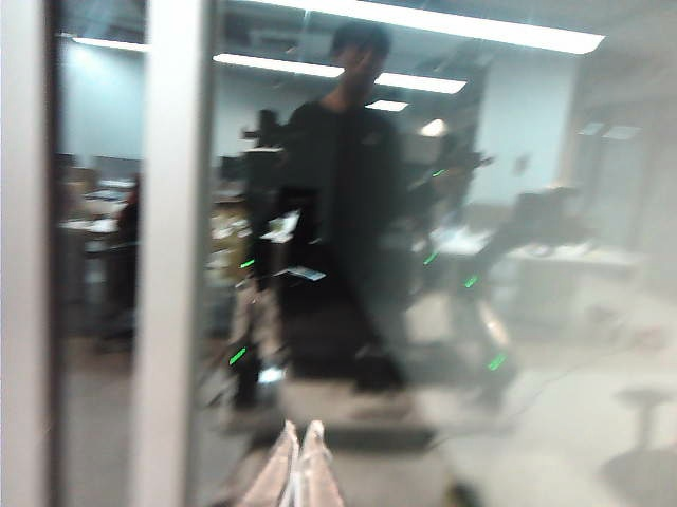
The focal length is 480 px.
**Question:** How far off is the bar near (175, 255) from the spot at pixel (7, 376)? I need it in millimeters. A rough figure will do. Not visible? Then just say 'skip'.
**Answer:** 190 millimetres

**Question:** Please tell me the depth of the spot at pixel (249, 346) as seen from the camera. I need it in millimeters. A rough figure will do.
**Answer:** 1082 millimetres

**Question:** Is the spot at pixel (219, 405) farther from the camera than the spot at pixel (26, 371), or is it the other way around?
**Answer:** the spot at pixel (219, 405)

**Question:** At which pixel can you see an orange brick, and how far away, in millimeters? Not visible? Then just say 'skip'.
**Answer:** skip

